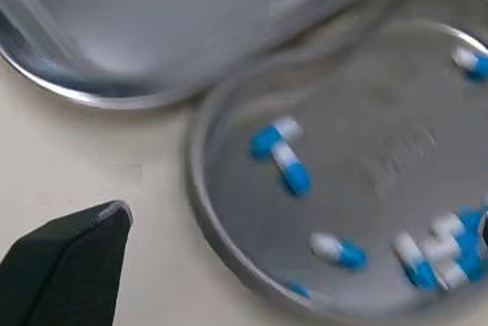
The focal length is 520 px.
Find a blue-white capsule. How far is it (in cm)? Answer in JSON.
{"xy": [331, 250], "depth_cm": 18.5}
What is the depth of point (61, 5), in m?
0.21
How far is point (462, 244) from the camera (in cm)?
19.6
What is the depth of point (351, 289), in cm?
17.9
